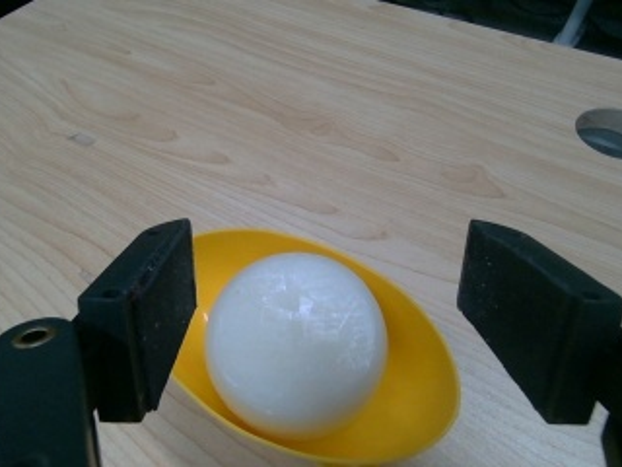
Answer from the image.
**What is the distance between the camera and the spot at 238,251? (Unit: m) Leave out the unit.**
0.183

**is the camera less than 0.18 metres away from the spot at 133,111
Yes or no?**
no

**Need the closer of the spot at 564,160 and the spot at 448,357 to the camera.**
spot at 448,357

